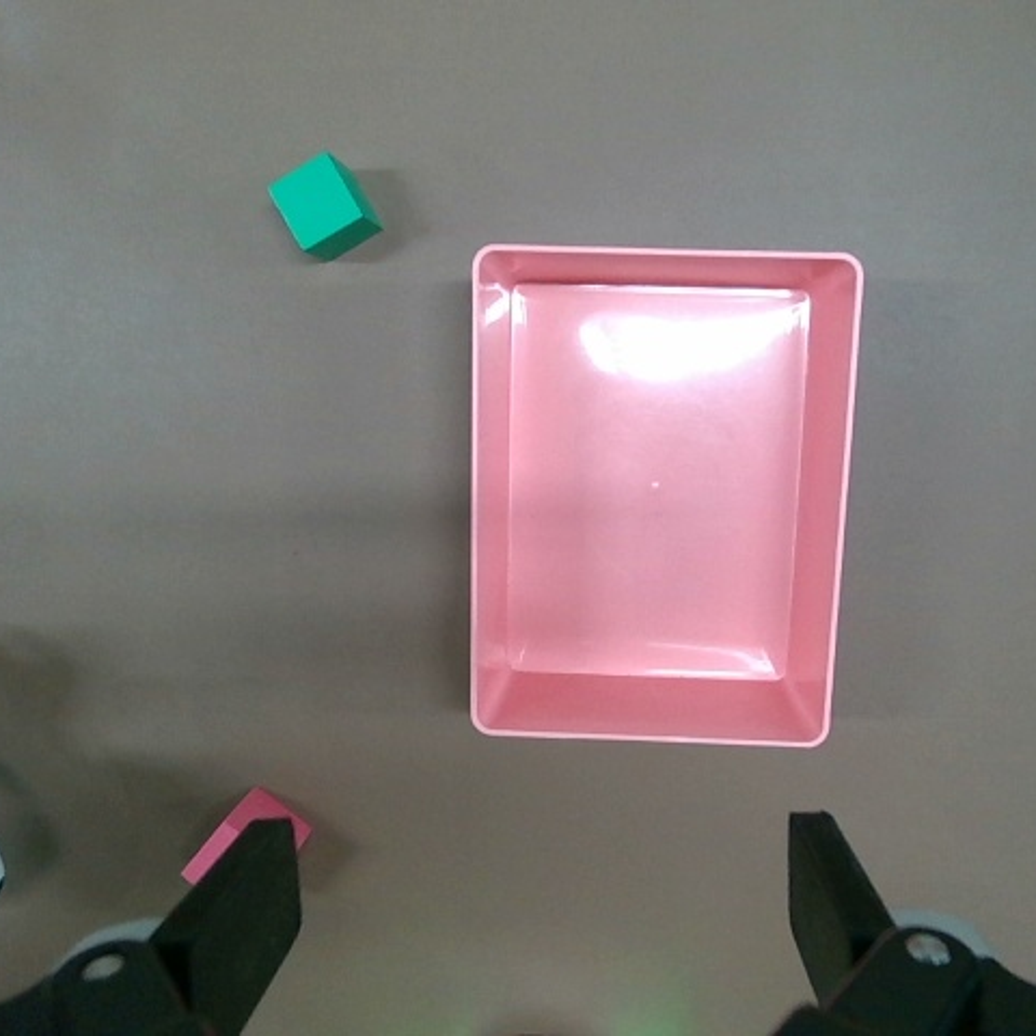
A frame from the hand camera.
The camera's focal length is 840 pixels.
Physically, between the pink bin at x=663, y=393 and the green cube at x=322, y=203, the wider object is the pink bin.
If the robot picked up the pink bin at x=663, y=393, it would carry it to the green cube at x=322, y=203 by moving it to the left in the frame.
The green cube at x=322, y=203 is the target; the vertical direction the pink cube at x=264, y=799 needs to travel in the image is up.
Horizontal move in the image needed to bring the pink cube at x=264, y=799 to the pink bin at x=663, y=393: right.
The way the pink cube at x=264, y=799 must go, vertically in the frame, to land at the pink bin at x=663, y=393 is up.
